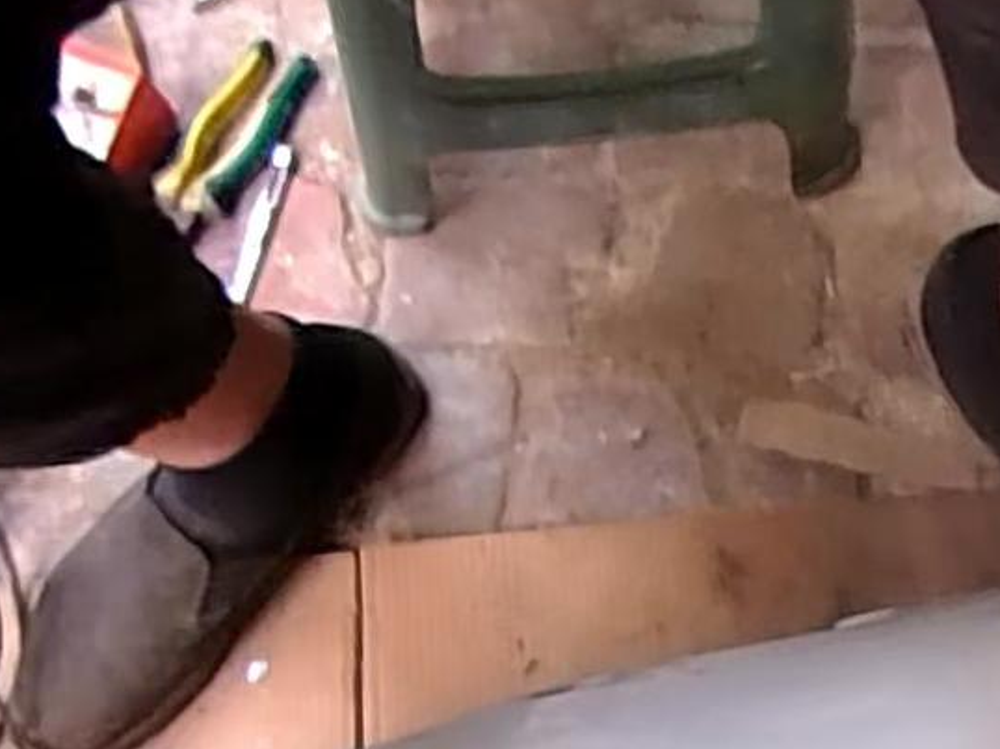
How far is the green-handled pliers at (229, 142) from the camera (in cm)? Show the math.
Edges: (307, 54), (177, 226)
Physical span parallel to the image plane: about 13.6 cm
Span in pixels = sqrt((307 - 177)^2 + (226 - 54)^2) = 216 px
Focal length: about 1320 px
Depth = focal length * physical span / span in pixels = 1320 * 13.6 / 216 = 83.1 cm
